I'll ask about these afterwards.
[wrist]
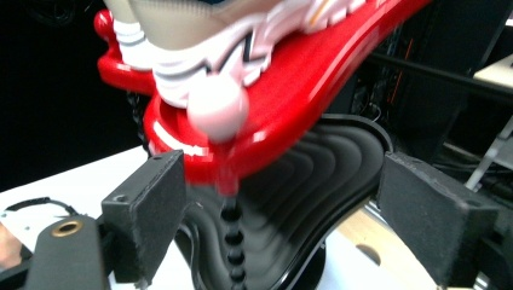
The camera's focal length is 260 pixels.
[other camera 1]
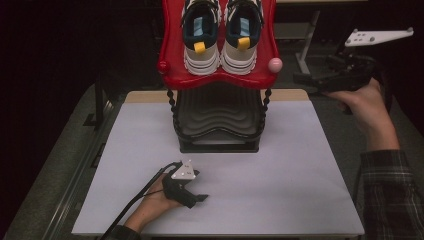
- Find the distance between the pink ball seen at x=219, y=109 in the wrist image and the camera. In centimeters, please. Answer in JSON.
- {"estimate_cm": 12.0}
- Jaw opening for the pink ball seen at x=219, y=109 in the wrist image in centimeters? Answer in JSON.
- {"estimate_cm": 2.9}
